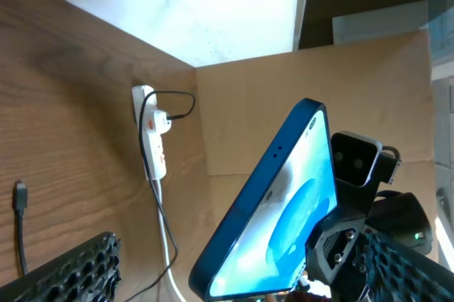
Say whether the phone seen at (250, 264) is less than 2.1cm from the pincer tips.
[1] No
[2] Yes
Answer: 2
